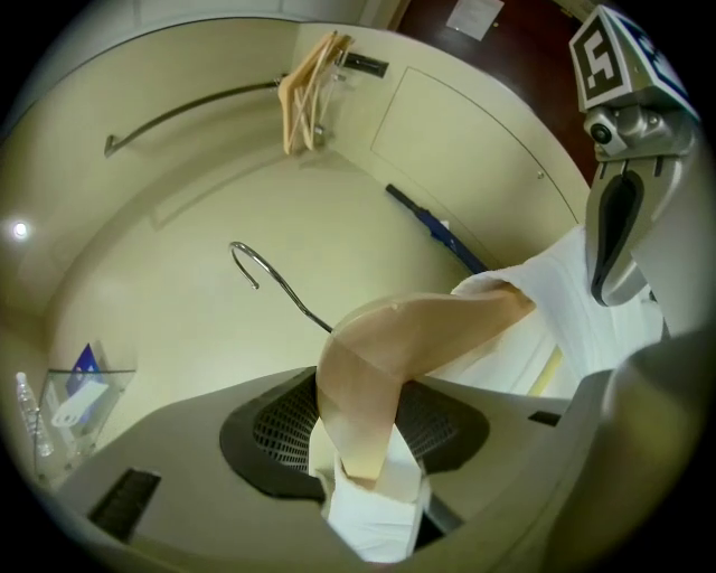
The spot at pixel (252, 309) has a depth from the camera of 15 in.
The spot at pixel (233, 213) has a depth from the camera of 17 in.
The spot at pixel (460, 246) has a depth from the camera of 23 in.
